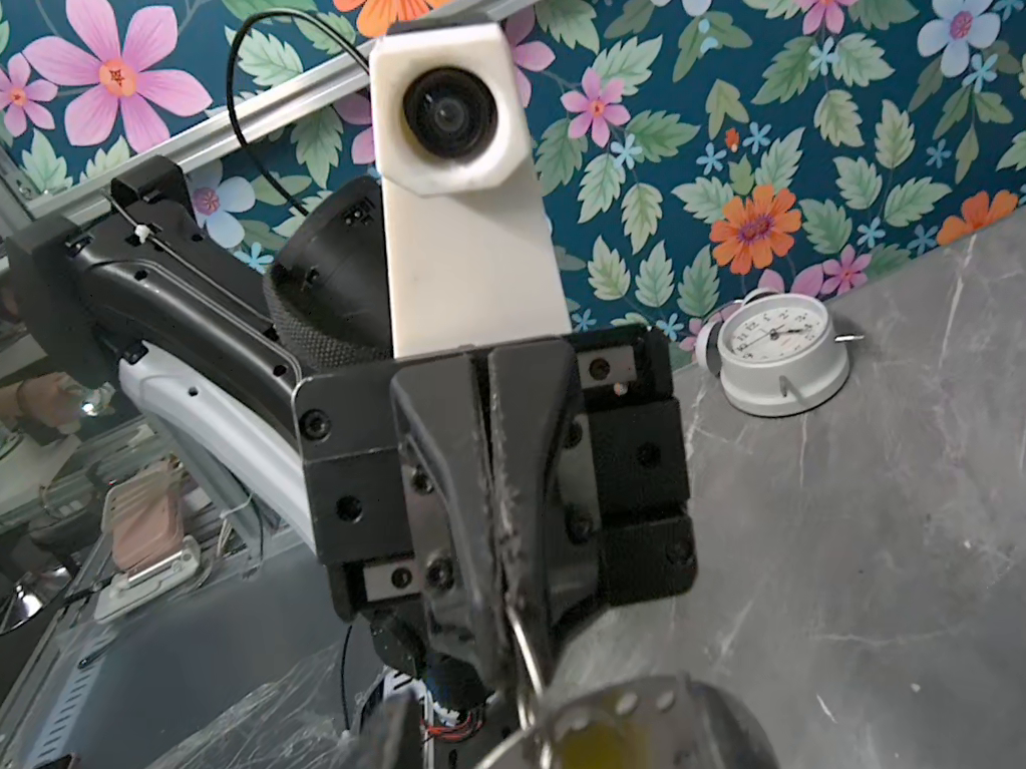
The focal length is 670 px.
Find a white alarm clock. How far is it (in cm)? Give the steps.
Pixel: (776, 359)
Edges: (742, 304), (815, 406)
Size in the image = sqrt((815 - 742)^2 + (406 - 304)^2) = 125 px
Actual size: about 11.7 cm
Depth = focal length * actual size / size in the image = 670 * 11.7 / 125 = 62.7 cm
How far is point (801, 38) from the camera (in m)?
0.677
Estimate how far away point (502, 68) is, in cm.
15.9
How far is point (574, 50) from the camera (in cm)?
64.9
